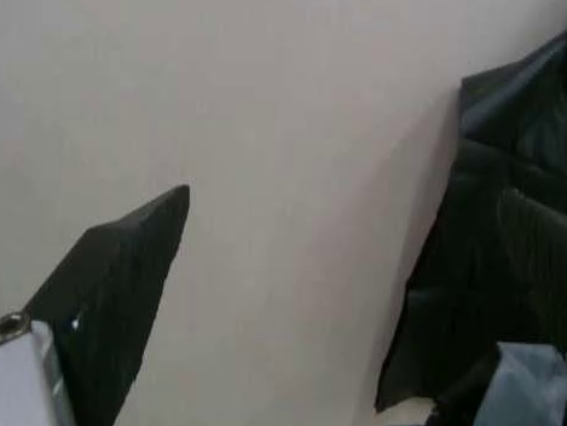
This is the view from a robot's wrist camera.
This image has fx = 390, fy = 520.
viewer distance to the spot at (474, 15):
38 cm
camera range to the spot at (71, 15):
38 cm
distance from the spot at (505, 61) to the spot at (474, 15):
5 cm
the spot at (288, 262) distance from lens:
44 cm
the spot at (177, 70) → the spot at (71, 15) length:
10 cm
farther one between the spot at (229, 349) and the spot at (177, 70):
The spot at (229, 349)
